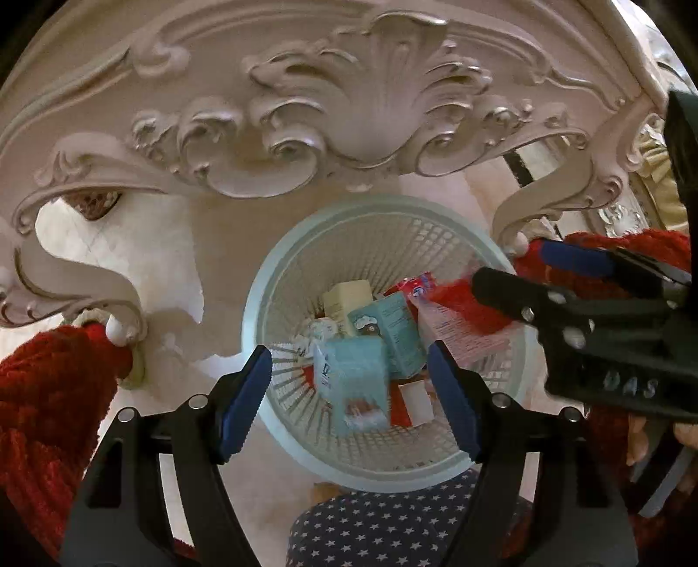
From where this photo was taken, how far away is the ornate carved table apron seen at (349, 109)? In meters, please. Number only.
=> 0.109
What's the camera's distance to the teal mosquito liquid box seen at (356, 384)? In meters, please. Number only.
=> 0.230
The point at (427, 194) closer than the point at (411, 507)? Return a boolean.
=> false
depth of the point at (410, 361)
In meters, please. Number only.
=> 0.256
